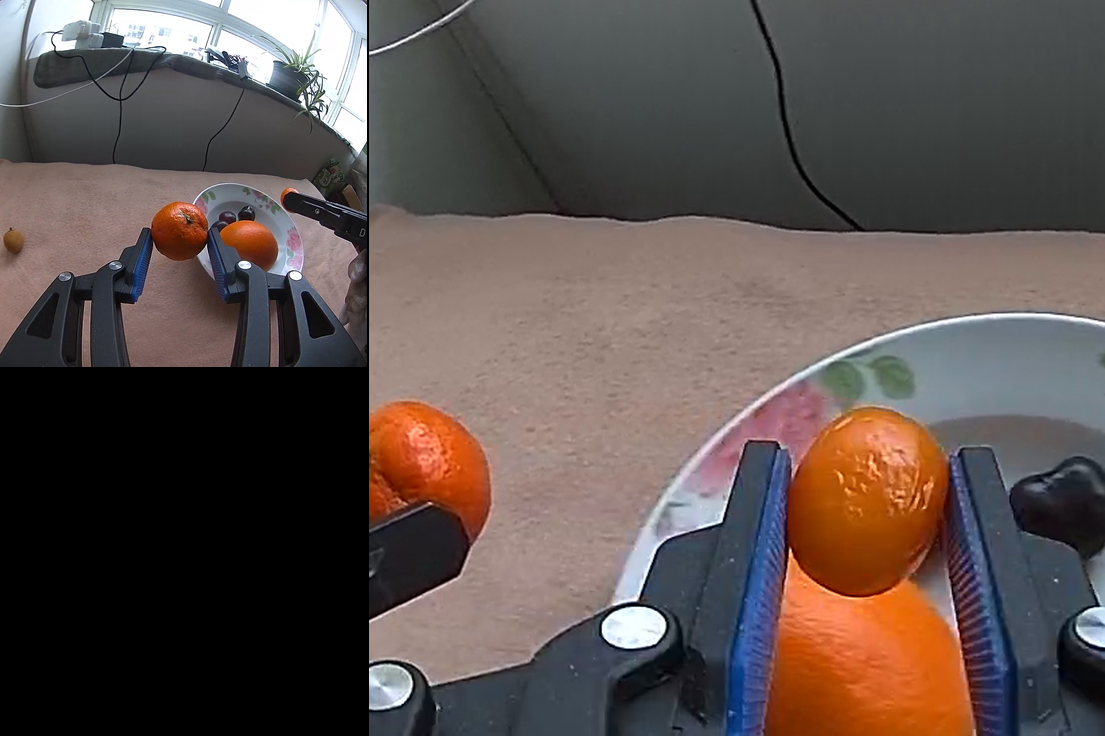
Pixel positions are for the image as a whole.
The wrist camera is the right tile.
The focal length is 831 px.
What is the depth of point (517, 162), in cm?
62.1
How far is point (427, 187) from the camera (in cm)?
53.9
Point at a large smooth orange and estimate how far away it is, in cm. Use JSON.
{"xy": [859, 724], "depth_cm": 13.6}
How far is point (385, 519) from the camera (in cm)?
15.0
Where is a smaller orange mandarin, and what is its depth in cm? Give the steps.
Position in the image: (865, 498)
Edge pixels: (823, 589), (908, 418)
Span in pixels = sqrt((908 - 823)^2 + (589 - 418)^2) = 191 px
Physical span ≈ 2.8 cm
Depth = focal length * physical span / span in pixels = 831 * 2.8 / 191 = 12.2 cm
